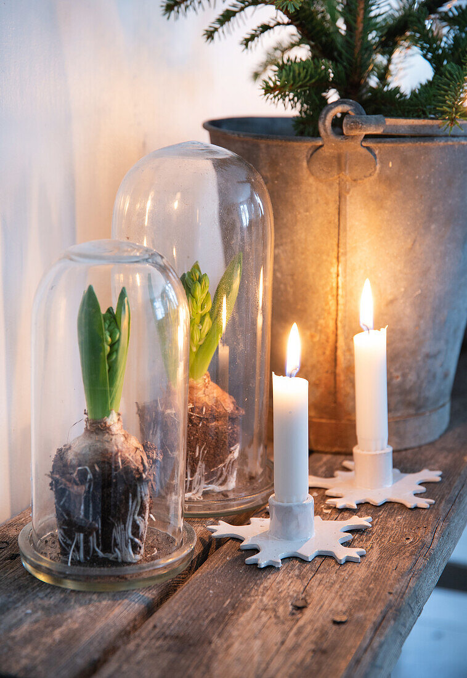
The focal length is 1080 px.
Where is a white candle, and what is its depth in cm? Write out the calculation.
Position in the image: (290, 429)
Edge pixels: (290, 502), (294, 323)
Apparent span = sqrt((294 - 290)**2 + (502 - 323)**2) = 179 px
Real span ~ 11.6 cm
Distance from the camera = focal length * real span / apparent span = 1080 * 11.6 / 179 = 70.0 cm
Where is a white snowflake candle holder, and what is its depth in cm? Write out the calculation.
Position in the image: (294, 535)
Edge pixels: (207, 528), (369, 527)
Apparent span = sqrt((369 - 207)**2 + (528 - 527)**2) = 162 px
Real span ~ 10.6 cm
Distance from the camera = focal length * real span / apparent span = 1080 * 10.6 / 162 = 70.7 cm
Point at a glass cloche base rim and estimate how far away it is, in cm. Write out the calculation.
Position in the image: (106, 574)
Edge pixels: (26, 568), (188, 564)
Apparent span = sqrt((188 - 26)**2 + (568 - 564)**2) = 162 px
Real span ~ 10.0 cm
Distance from the camera = focal length * real span / apparent span = 1080 * 10.0 / 162 = 66.7 cm
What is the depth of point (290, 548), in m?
0.704
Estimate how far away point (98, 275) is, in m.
0.685
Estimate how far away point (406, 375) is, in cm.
88.9
